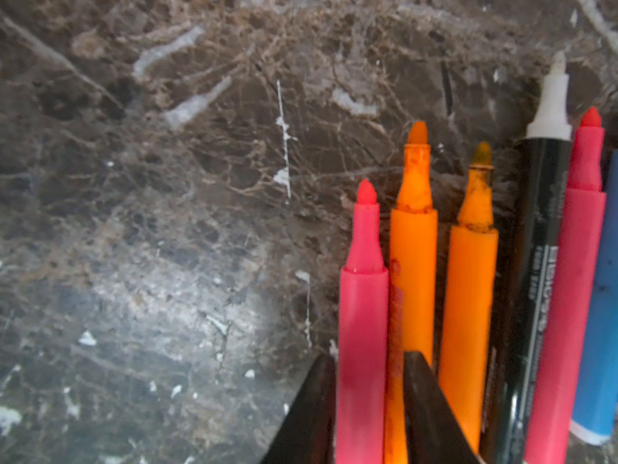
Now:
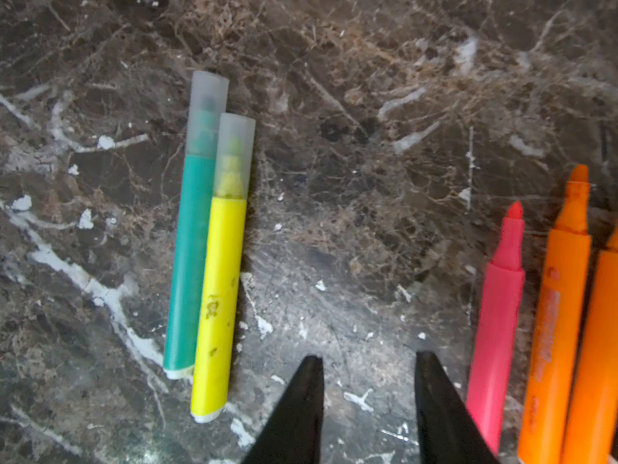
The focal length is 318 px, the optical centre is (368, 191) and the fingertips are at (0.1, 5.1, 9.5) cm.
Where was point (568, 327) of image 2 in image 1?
[419, 330]
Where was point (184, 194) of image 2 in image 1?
out of view
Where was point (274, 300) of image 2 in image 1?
[13, 375]
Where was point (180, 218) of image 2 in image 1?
out of view
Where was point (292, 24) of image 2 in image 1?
out of view
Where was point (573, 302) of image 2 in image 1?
[423, 299]
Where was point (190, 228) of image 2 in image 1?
out of view
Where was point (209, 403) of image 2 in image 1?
out of view
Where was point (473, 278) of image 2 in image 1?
[308, 287]
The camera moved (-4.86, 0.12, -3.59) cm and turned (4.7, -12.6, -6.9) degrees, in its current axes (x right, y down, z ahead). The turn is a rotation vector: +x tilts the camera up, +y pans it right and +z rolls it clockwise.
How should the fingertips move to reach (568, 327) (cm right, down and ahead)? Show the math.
In image 1: (419, 330)
Lens distortion: small
Without the rotation = (419, 330) rotated by (-4.7, 12.6, 6.9) degrees = (477, 382)
Shift in x = 477 - 568 = -91 px
Pixels from centre = 477 - 368 = 109 px
Depth = (focal length * move right - pixels from centre * move ahead) / shift = (318 * (-4.86) - 109 * (-3.59)) / (-91) = (-1545.48 - (-391.31)) / (-91) = -1154.17 / (-91) = 12.7 cm
Right of the camera: about 8.0 cm
Down from the camera: about 5.1 cm
Offset = (right, down, depth) - fingertips = (8.0, 5.1, 12.7) - (0.1, 5.1, 9.5) = (7.9, 0.0, 3.2) cm
Between the fingers? no
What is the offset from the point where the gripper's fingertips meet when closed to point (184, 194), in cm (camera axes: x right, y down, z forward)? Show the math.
In image 1: out of view, so can't triangulate
Depth: about 14.6 cm
Right of the camera = (x - centre x) * depth / focal length = (184 - 368) * 14.6 / 318 = -8.4 cm
Down from the camera = (y - centre y) * depth / focal length = (194 - 191) * 14.6 / 318 = 0.1 cm
Offset = (right, down, depth) - fingertips = (-8.4, 0.1, 14.6) - (0.1, 5.1, 9.5) = (-8.5, -5.0, 5.1) cm
Between the fingers? no
